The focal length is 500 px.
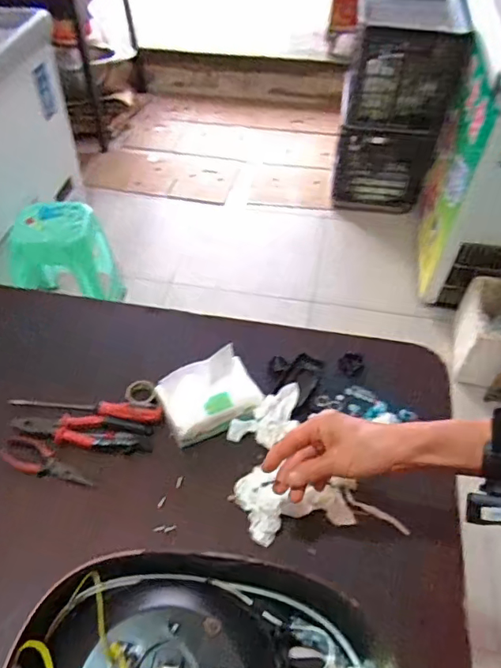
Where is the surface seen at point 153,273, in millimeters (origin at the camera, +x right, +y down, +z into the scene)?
(-397, -239, 2073)

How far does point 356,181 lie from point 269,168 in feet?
1.53

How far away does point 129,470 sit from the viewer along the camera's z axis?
0.70 m

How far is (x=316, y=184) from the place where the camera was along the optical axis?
98.96 inches

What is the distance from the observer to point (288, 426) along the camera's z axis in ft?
2.38

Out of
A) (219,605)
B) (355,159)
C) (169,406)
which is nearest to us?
(219,605)

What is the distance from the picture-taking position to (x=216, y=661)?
1.299 ft

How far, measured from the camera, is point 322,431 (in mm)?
528

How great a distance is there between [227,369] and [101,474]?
0.24m

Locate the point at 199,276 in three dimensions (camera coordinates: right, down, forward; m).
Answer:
(-0.213, -0.228, 2.102)

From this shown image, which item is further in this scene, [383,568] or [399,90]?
[399,90]

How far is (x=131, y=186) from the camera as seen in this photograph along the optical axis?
8.242 feet

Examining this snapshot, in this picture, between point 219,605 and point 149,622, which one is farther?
point 219,605

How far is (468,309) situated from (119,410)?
134.9cm

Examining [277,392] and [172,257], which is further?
[172,257]

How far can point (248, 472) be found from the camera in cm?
71.0

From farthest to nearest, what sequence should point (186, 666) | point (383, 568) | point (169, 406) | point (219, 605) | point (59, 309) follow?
1. point (59, 309)
2. point (169, 406)
3. point (383, 568)
4. point (219, 605)
5. point (186, 666)

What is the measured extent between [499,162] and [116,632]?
1.65 m

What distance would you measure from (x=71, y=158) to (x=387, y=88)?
51.55 inches

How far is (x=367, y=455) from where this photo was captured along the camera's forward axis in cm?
49.8

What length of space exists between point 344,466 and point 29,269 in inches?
59.00

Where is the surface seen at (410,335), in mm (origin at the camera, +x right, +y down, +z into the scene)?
(584, 16, 1917)

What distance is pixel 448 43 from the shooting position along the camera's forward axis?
213.2cm
